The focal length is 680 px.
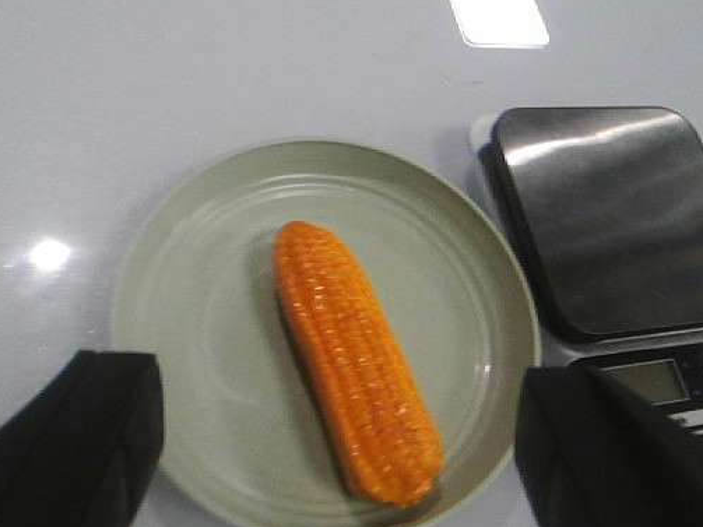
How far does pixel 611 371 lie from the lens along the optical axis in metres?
0.334

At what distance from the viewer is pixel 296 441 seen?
301mm

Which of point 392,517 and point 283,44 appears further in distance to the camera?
point 283,44

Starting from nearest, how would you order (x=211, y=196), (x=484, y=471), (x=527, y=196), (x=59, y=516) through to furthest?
(x=59, y=516) → (x=484, y=471) → (x=211, y=196) → (x=527, y=196)

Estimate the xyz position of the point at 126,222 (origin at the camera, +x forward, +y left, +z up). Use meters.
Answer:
(0.337, 0.111, 0.020)

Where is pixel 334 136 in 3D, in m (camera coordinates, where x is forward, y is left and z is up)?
(0.394, 0.010, 0.074)

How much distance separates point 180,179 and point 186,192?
1.42 inches

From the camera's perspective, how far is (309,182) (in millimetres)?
360

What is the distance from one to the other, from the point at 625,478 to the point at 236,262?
0.265 meters

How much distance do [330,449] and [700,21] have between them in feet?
1.487

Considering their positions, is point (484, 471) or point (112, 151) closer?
point (484, 471)

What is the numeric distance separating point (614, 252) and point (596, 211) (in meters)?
0.024

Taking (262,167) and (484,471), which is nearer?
(484,471)

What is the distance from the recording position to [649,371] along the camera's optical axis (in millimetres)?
340

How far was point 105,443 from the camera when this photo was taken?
0.087 meters

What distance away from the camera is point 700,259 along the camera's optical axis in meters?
0.365

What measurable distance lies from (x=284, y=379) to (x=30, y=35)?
24.1 centimetres

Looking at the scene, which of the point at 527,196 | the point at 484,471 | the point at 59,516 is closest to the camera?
the point at 59,516

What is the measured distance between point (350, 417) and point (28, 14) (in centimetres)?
29.2

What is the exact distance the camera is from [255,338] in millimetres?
318

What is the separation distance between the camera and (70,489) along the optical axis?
7.9cm

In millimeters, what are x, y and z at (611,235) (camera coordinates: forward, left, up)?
(357, -135, 15)

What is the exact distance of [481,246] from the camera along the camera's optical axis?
13.86 inches
